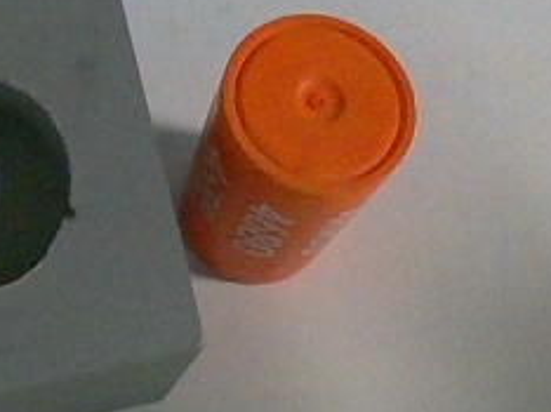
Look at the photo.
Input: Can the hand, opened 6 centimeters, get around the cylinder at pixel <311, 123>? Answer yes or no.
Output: yes
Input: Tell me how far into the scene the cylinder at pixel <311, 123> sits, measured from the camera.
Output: about 20.5 centimeters
